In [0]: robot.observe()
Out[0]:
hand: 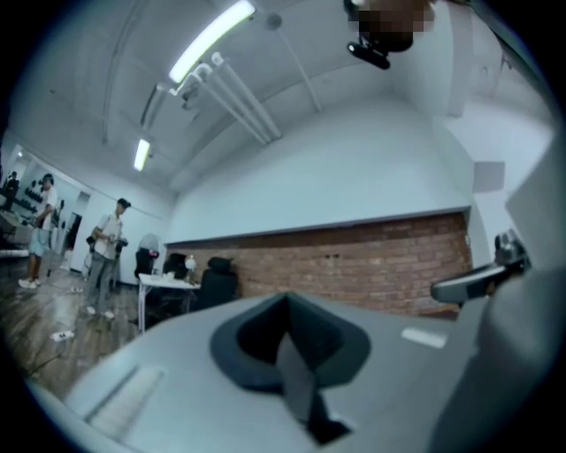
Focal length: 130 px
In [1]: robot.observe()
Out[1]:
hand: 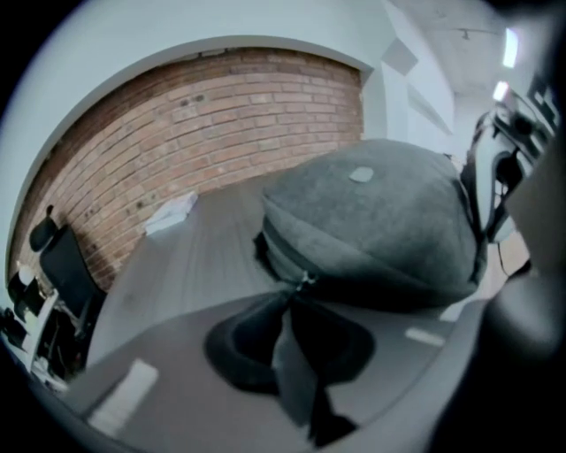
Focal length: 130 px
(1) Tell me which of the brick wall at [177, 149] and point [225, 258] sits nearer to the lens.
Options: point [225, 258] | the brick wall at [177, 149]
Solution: point [225, 258]
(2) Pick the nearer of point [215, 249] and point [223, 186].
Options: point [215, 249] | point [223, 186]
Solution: point [215, 249]
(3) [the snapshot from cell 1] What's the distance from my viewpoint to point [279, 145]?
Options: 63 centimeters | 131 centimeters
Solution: 63 centimeters
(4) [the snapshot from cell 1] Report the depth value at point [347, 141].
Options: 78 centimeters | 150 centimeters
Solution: 78 centimeters
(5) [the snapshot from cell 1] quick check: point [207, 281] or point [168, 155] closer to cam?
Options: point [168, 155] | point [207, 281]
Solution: point [207, 281]
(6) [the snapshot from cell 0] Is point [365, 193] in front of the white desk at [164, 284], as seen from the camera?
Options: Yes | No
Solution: Yes
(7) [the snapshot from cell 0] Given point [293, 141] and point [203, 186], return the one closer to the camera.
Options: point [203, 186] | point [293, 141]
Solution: point [293, 141]
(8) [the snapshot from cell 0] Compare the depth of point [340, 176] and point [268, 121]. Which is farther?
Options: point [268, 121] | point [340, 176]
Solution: point [268, 121]
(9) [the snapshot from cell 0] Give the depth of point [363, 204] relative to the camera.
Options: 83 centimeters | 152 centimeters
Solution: 83 centimeters
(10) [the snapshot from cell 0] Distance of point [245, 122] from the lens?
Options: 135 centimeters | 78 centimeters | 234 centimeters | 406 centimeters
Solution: 135 centimeters
